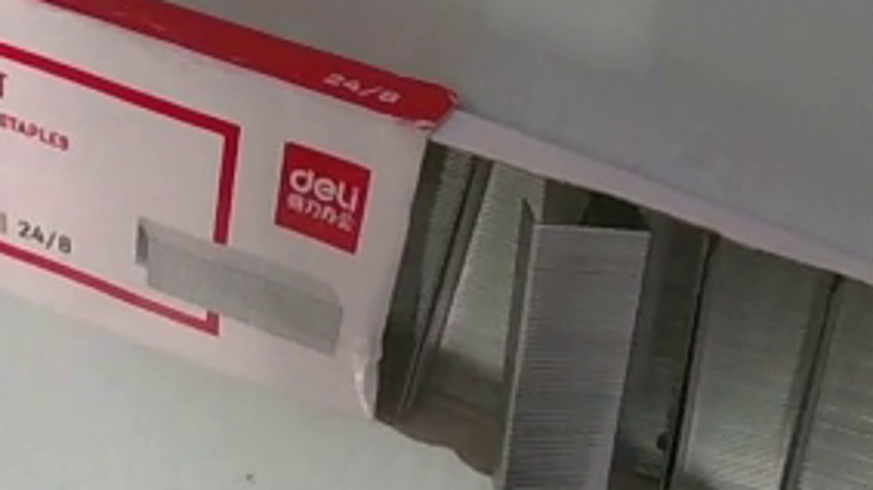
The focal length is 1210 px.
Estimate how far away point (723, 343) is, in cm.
12.6
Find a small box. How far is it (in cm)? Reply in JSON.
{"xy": [146, 158], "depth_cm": 12.8}
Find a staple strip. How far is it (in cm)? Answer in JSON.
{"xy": [575, 362], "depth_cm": 12.5}
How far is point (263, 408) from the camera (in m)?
0.16
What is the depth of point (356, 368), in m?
0.13
